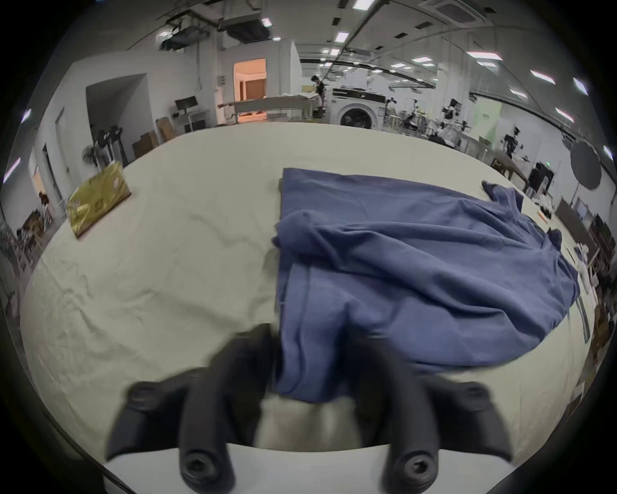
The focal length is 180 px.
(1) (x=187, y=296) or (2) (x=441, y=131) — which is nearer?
(1) (x=187, y=296)

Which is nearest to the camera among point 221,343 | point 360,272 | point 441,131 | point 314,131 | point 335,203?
point 221,343

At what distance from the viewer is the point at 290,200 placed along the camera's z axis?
0.661 feet

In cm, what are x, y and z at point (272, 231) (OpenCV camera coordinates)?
(-3.5, -1.5, 17.2)

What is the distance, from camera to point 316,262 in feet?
0.458

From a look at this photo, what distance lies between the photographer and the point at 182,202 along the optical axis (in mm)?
208

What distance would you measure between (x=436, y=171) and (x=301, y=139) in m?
0.370

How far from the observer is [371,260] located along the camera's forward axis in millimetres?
114

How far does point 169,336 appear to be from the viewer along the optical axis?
0.306 feet

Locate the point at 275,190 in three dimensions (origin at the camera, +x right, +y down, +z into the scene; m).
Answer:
(-0.044, -0.074, 0.228)

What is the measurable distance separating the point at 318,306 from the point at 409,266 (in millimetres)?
69

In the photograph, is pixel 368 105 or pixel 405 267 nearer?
pixel 405 267

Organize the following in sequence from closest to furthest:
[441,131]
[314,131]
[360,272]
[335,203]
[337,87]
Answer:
1. [360,272]
2. [335,203]
3. [314,131]
4. [337,87]
5. [441,131]

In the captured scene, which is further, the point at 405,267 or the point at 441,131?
the point at 441,131

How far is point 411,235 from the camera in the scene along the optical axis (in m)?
0.159

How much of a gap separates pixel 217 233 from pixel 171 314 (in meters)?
0.089

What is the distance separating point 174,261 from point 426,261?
0.211 meters

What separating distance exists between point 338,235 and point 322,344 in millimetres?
72

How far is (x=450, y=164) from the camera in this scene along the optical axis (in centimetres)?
45.5

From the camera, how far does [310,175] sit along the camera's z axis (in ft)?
0.768

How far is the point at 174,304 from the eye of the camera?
0.365 feet

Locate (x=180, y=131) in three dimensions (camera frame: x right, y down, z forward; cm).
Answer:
(-391.7, -355.1, 388.4)

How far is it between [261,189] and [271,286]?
15.1 centimetres
